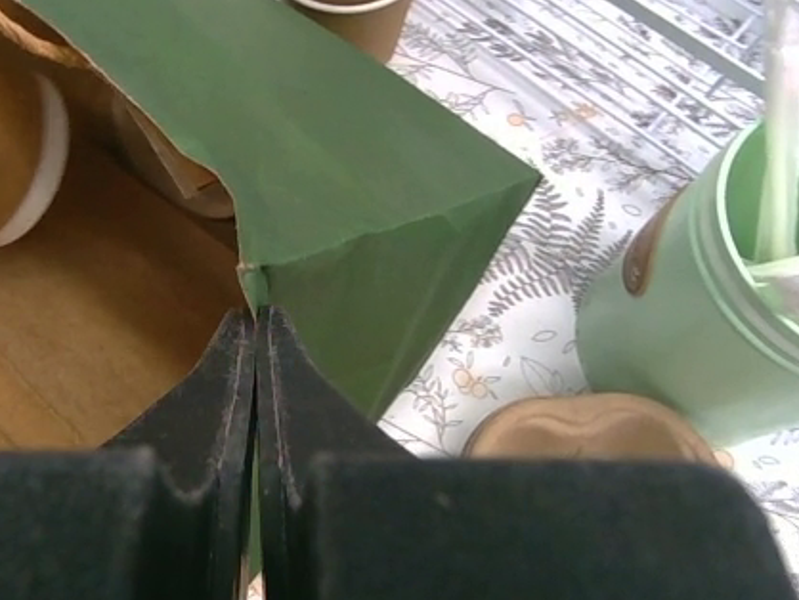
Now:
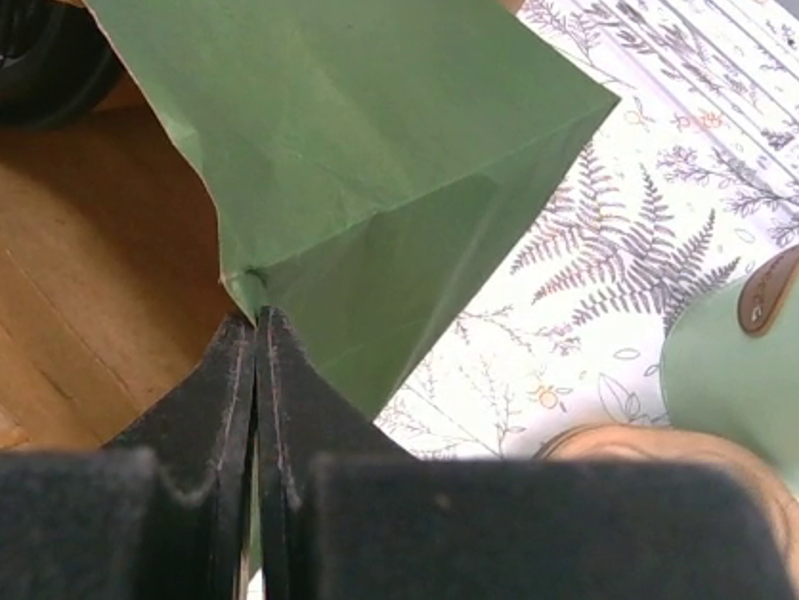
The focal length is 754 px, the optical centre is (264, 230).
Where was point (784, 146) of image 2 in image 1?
[652, 124]
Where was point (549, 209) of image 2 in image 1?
hidden
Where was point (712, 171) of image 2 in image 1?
[593, 156]
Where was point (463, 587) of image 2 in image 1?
on the gripper
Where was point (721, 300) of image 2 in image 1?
[612, 270]
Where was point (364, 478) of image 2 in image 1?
on the gripper
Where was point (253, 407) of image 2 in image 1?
on the gripper
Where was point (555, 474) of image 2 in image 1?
on the gripper
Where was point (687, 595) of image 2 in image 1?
on the gripper
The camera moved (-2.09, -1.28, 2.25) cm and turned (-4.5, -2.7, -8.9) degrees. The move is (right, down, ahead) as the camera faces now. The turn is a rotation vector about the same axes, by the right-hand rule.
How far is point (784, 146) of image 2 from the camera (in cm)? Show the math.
In image 1: (652, 124)
Lens distortion: small
Corrected for the turn = (652, 124) rotated by (4.5, 2.7, 8.9) degrees = (720, 126)
Parallax in x = 720 − 784 = -64 px
Pixels from centre = 720 − 264 = 456 px
Depth = (focal length × move right − pixels from centre × move ahead) ÷ parallax = (754 × (-2.09) − 456 × 2.25) ÷ (-64) = (-1575.86 − 1026) ÷ (-64) = -2601.86 ÷ (-64) = 40.7 cm
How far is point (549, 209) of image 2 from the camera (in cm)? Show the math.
In image 1: hidden, so can't triangulate
Depth ≈ 39.6 cm
